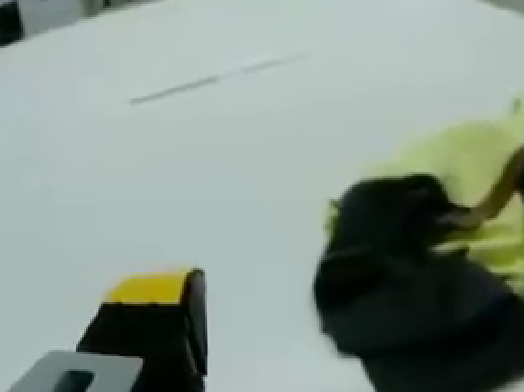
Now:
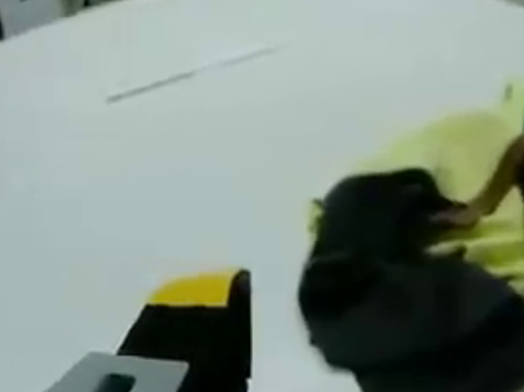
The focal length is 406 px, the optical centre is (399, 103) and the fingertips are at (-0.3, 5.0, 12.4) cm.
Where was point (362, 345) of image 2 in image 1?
[368, 333]
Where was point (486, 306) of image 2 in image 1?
[482, 303]
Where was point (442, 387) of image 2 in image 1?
[441, 374]
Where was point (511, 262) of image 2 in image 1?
[510, 263]
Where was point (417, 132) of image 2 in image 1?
[430, 140]
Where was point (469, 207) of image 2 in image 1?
[473, 211]
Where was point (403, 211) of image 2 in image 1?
[410, 214]
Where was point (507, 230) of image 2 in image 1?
[508, 233]
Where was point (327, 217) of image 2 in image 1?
[343, 217]
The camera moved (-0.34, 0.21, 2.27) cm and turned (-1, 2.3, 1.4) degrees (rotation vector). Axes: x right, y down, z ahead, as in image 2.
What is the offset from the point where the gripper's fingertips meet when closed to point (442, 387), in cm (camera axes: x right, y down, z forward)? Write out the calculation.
In image 1: (441, 374)
Lens distortion: too large to triangulate
Depth ≈ 17.5 cm
Right of the camera ≈ 2.3 cm
Down from the camera ≈ 15.0 cm
Offset = (right, down, depth) − fingertips = (2.3, 15.0, 17.5) − (-0.3, 5.0, 12.4) = (2.6, 10.0, 5.1) cm
Would the fingertips close on that exact spot? no
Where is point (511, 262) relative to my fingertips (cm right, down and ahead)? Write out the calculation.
In image 1: (510, 263)
Lens distortion: noticeable, but triangulation still works here
Corrected for the turn = (510, 263) rotated by (1, -2.3, -1.4) degrees = (496, 251)
Parallax in x = 496 − 511 = -15 px
Pixels from centre = 496 − 399 = 97 px
Depth = (focal length × move right − pixels from centre × move ahead) ÷ parallax = (406 × (-0.34) − 97 × 2.27) ÷ (-15) = (-138.04 − 220.19) ÷ (-15) = -358.23 ÷ (-15) = 23.9 cm
Right of the camera ≈ 7.2 cm
Down from the camera ≈ 10.2 cm
Offset = (right, down, depth) − fingertips = (7.2, 10.2, 23.9) − (-0.3, 5.0, 12.4) = (7.5, 5.2, 11.5) cm
Would the fingertips close on that exact spot? no
